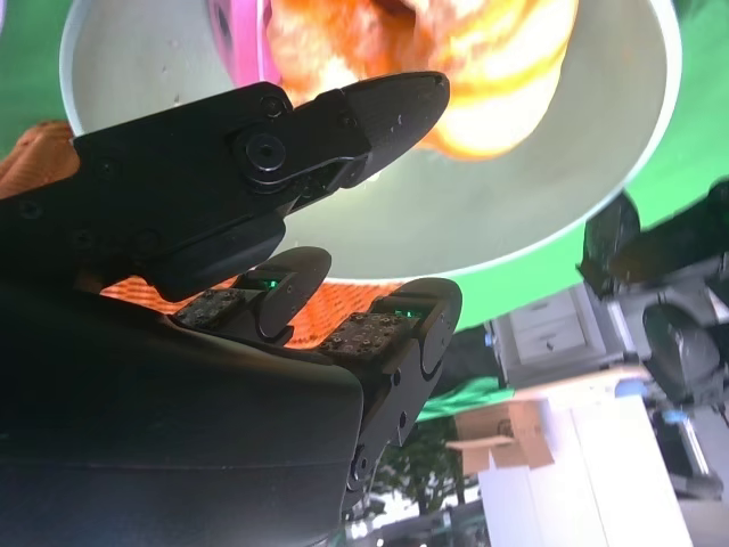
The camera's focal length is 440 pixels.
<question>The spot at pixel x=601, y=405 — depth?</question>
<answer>Roughly 6.8 ft.</answer>
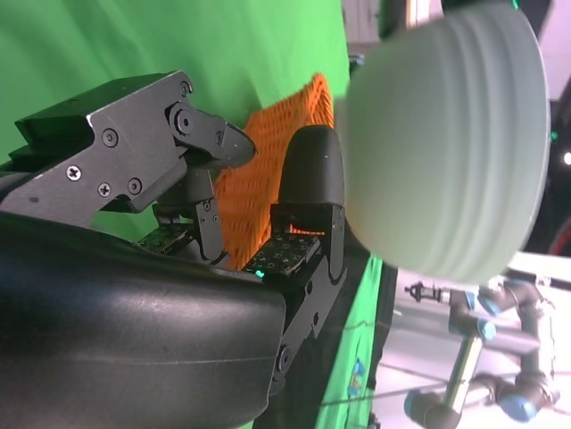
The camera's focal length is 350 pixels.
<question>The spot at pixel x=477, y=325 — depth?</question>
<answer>Roughly 4.2 ft.</answer>
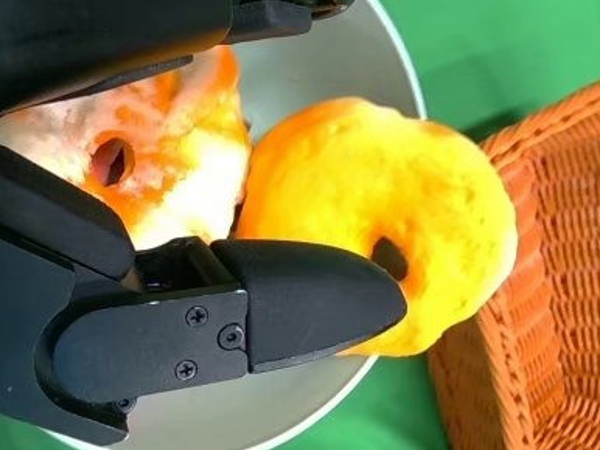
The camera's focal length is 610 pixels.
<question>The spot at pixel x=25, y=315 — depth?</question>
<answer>Roughly 0.3 ft.</answer>
